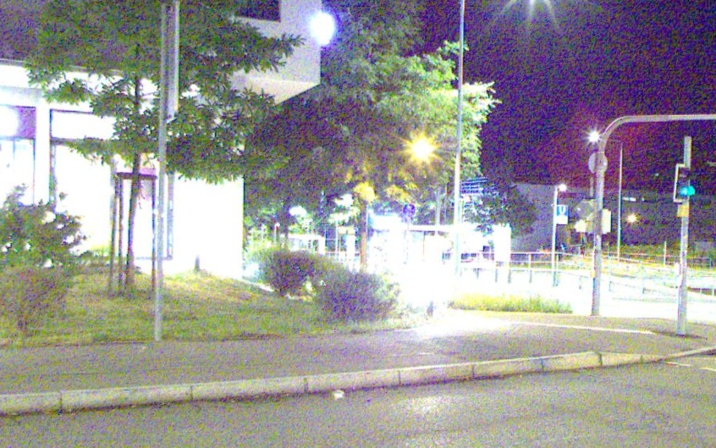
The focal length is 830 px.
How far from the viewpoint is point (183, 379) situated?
7.48 metres

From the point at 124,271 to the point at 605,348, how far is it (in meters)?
8.49

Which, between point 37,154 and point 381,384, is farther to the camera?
point 37,154

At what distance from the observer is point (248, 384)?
775 centimetres

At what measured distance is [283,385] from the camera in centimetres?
797

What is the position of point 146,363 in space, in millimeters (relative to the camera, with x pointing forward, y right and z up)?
(8134, -2019, -1293)

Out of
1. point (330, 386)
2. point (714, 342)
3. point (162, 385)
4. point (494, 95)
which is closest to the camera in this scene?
point (162, 385)

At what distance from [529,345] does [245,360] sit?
11.9 feet

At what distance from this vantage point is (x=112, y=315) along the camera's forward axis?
37.7ft

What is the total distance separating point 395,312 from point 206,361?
4.74 m

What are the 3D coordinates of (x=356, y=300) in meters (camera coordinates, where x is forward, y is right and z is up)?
(12.29, -0.01, -1.09)

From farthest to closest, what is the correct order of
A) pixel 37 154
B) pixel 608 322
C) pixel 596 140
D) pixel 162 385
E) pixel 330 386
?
pixel 596 140 > pixel 37 154 > pixel 608 322 > pixel 330 386 > pixel 162 385

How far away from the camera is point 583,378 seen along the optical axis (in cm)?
899

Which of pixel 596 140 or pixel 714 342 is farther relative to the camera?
pixel 596 140

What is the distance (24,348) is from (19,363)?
795 millimetres

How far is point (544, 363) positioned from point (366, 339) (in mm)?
2160

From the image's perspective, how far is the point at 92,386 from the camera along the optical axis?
712 cm

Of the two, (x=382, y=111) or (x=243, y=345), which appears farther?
(x=382, y=111)

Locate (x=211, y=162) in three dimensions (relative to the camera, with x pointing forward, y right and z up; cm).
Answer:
(1578, -271, 110)

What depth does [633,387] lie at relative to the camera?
8.38 meters

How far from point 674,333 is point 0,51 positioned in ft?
45.2

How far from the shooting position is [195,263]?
17.6 metres

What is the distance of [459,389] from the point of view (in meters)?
8.03
